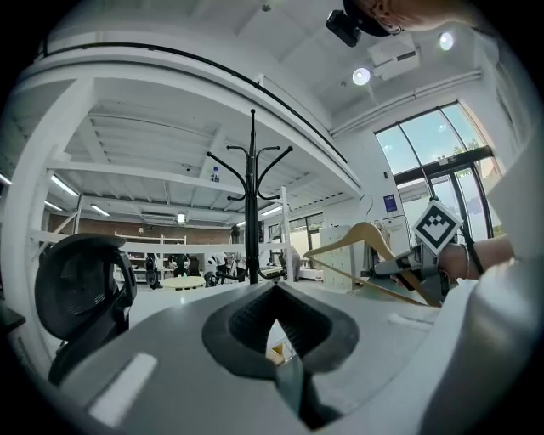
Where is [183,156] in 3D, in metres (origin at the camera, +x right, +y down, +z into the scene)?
(-1.457, -0.979, 1.705)

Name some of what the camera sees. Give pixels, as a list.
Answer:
- hanger [363,232]

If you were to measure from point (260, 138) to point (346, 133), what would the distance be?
12.773 ft

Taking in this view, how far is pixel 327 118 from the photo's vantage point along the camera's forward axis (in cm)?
336.9

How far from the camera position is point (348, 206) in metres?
3.501

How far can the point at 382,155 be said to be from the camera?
9.170 feet

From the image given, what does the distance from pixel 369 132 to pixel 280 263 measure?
18.298 feet

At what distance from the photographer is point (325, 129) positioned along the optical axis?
11.557 ft

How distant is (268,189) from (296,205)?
1.699 meters

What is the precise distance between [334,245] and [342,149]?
4561mm

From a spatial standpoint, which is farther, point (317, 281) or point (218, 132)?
point (317, 281)

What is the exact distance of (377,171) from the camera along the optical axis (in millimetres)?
2905

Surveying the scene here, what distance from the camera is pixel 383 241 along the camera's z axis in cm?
23.3

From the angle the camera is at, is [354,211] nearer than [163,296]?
No

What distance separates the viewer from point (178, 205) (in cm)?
108.2

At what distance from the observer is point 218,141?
135.8 cm

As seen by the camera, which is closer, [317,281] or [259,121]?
[259,121]

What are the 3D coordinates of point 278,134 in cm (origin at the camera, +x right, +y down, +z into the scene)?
(5.4, -92.5, 128.7)
